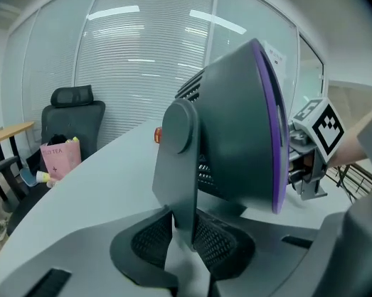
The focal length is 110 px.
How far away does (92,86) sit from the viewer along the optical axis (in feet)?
2.141

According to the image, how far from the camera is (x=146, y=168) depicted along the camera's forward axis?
0.219m

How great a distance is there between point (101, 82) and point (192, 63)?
734mm

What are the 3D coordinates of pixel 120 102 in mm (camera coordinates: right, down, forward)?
(-515, -376, 747)

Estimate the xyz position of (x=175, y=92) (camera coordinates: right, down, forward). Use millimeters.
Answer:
(-73, -433, 786)

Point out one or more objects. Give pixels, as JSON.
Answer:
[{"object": "fan", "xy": [236, 124]}]

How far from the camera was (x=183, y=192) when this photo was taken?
9.1 cm

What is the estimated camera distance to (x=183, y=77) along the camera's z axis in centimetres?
75.4

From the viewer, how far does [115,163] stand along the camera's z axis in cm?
21.3

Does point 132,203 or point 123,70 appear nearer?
point 132,203

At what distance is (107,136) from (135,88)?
0.481 metres

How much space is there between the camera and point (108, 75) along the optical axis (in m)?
0.654

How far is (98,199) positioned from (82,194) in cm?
3.2

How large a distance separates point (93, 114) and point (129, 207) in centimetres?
83.6

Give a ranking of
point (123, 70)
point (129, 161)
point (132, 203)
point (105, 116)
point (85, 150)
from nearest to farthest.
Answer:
point (132, 203), point (129, 161), point (85, 150), point (123, 70), point (105, 116)

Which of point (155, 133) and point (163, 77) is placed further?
point (163, 77)

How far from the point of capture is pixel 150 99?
78.0 centimetres

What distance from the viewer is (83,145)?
21.51 inches
